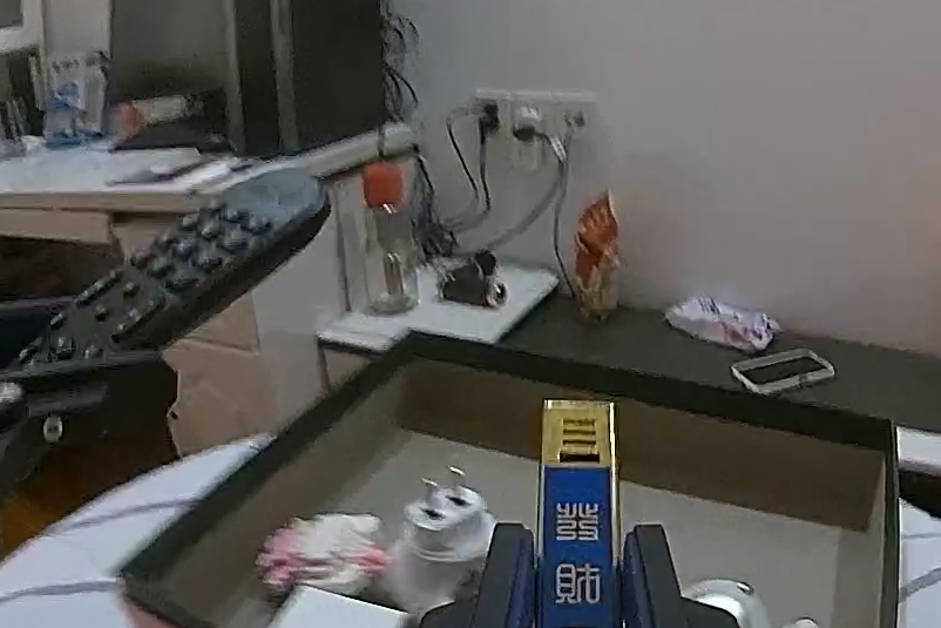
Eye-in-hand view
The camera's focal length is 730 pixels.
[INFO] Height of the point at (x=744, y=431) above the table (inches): 1.3
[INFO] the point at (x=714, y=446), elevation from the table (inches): 0.9
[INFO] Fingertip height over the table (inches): 5.7
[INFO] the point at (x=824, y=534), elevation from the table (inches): 0.0
